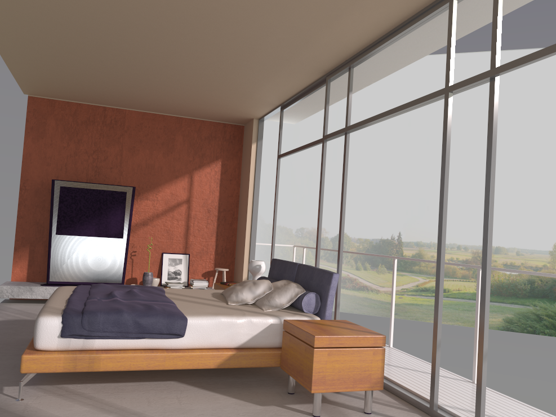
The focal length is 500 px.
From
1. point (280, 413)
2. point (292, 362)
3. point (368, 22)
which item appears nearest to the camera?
point (280, 413)

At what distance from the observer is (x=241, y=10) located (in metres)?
4.34

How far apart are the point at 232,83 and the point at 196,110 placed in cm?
174

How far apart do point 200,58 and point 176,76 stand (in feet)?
2.74

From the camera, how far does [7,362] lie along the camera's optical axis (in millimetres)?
4281

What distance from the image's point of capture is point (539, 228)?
21.9 m

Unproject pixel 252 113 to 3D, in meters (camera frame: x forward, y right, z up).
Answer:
(8.03, -0.41, 1.52)

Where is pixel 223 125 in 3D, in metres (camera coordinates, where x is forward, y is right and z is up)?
(8.78, -0.96, 1.46)

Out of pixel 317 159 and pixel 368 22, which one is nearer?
pixel 368 22

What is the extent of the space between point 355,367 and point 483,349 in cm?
86

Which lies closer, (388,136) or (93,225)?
(93,225)

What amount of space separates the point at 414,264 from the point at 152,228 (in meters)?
17.7

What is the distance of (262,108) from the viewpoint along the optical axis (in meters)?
7.66

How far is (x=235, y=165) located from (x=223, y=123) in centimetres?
77

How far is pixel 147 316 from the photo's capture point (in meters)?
3.73

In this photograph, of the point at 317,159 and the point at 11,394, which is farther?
the point at 317,159

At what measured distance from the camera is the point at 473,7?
4014 millimetres

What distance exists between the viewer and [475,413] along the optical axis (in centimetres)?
325

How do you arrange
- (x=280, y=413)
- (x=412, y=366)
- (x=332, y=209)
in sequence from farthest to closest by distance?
(x=332, y=209), (x=412, y=366), (x=280, y=413)

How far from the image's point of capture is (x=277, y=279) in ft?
18.3

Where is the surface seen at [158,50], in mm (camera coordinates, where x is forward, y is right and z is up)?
(5466, -1312, 1722)

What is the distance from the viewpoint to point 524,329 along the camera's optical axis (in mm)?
21825

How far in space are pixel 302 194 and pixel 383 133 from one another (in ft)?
16.5
